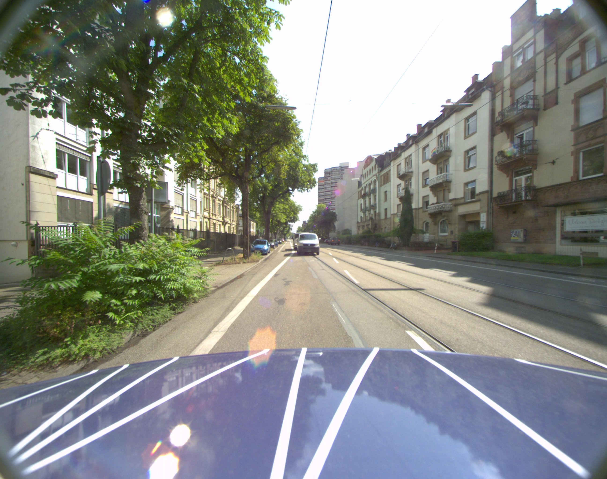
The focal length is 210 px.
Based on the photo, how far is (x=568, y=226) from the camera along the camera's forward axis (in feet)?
47.9

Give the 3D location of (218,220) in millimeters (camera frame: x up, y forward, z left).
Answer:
(3838, 38394, 15460)

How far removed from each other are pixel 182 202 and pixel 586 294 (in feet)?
101

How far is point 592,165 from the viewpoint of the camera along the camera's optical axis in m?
15.0

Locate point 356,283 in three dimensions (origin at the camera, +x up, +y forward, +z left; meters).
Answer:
(-1.46, 7.54, -1.84)

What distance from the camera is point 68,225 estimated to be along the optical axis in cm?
1252

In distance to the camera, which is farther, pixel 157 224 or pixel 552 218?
pixel 157 224

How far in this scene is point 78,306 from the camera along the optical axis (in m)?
3.12

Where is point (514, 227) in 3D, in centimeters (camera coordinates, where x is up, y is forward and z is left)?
(126, 1815, -1786)

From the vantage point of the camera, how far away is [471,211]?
22.3 metres

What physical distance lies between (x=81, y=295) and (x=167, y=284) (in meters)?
1.18

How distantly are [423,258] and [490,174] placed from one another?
11552 mm

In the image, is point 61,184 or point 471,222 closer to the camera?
point 61,184

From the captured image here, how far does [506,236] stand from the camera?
18.8m

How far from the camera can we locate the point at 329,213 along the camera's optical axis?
7552 cm

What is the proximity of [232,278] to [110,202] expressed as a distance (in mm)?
13095

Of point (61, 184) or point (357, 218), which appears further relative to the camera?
point (357, 218)

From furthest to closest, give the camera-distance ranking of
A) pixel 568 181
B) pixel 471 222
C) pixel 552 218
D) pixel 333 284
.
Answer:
1. pixel 471 222
2. pixel 552 218
3. pixel 568 181
4. pixel 333 284

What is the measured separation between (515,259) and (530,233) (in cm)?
639

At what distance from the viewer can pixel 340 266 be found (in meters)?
11.7

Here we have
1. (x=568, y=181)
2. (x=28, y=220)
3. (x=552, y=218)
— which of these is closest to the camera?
(x=28, y=220)

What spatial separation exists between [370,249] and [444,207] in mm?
9927

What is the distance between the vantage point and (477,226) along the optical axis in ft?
78.6
